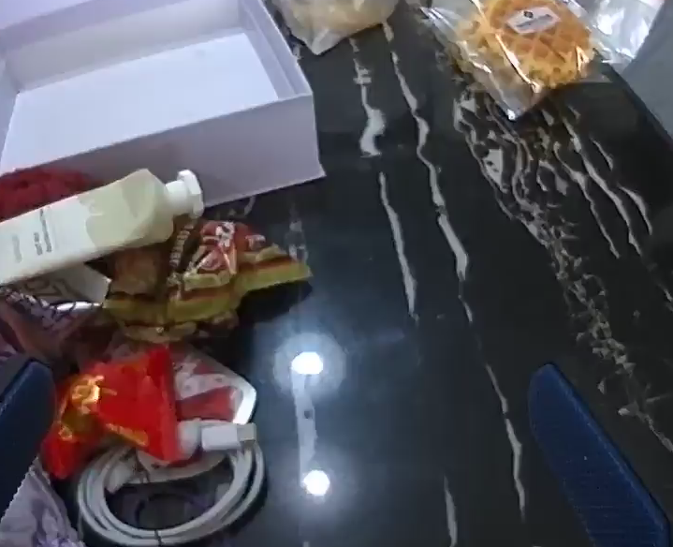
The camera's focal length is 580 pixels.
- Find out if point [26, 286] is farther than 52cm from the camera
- nope
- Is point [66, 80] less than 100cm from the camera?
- yep
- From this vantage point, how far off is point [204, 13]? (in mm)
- Around 445mm.
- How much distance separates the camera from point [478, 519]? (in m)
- About 0.207m from the camera.
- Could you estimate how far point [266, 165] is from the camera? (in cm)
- Approximately 31.9cm.
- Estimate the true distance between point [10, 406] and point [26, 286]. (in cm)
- Around 14.7cm.
